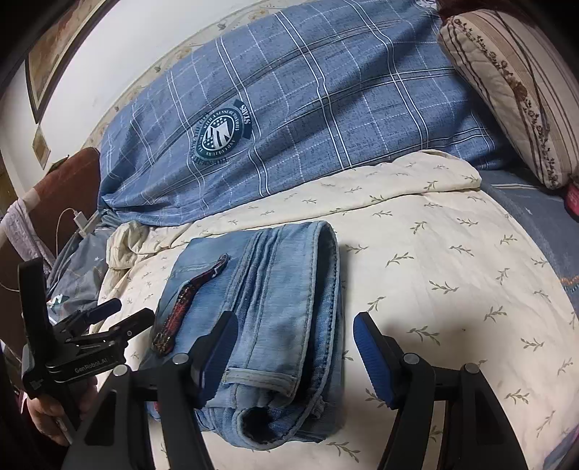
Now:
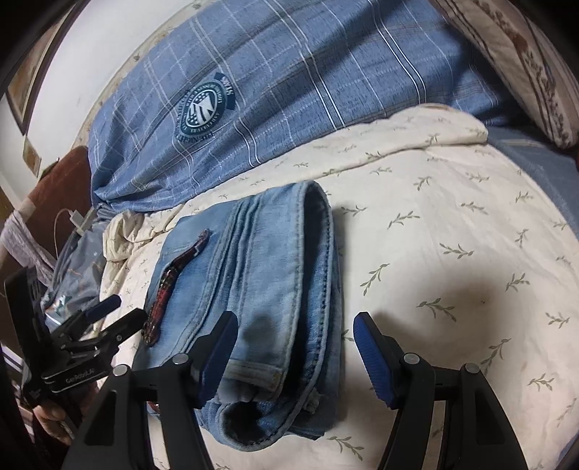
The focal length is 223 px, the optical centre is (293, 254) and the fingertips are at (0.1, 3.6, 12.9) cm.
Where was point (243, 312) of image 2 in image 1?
[260, 330]
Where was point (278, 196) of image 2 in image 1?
[295, 233]
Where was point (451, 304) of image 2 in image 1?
[436, 331]
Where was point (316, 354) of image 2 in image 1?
[322, 368]
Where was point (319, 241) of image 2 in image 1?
[327, 274]
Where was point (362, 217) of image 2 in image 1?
[363, 255]
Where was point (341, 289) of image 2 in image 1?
[343, 316]
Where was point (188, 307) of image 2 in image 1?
[205, 323]
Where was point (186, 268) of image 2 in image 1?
[203, 287]
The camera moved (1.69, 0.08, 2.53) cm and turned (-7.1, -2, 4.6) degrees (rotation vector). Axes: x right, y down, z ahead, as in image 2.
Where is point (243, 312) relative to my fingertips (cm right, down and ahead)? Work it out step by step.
Same point in image 1: (260, 330)
Lens distortion: small
With the camera's turn undone = (260, 330) rotated by (7.1, 2, -4.6) degrees = (274, 302)
Parallax in x = 274 − 243 = 31 px
Pixels from centre = 274 − 293 = -19 px
Depth = (focal length × move right − pixels from centre × move ahead) ÷ parallax = (223 × 1.69 − (-19) × 2.53) ÷ 31 = (376.87 − (-48.07)) ÷ 31 = 424.94 ÷ 31 = 13.7 cm
Right of the camera ≈ -3.2 cm
Down from the camera ≈ 3.7 cm
From the fingertips = (right, down, depth) − fingertips = (-3.2, 3.7, 13.7) − (0.1, 3.6, 12.9) = (-3.3, 0.1, 0.8) cm
Between the fingers? maybe
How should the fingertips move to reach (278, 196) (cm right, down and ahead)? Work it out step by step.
Same point in image 1: (295, 233)
Lens distortion: small
With the camera's turn undone = (295, 233) rotated by (7.1, 2, -4.6) degrees = (300, 204)
Parallax in x = 300 − 278 = 22 px
Pixels from centre = 300 − 293 = 7 px
Depth = (focal length × move right − pixels from centre × move ahead) ÷ parallax = (223 × 1.69 − 7 × 2.53) ÷ 22 = (376.87 − 17.71) ÷ 22 = 359.16 ÷ 22 = 16.3 cm
Right of the camera ≈ -1.1 cm
Down from the camera ≈ -4.4 cm
From the fingertips = (right, down, depth) − fingertips = (-1.1, -4.4, 16.3) − (0.1, 3.6, 12.9) = (-1.2, -8.0, 3.4) cm
Between the fingers? no
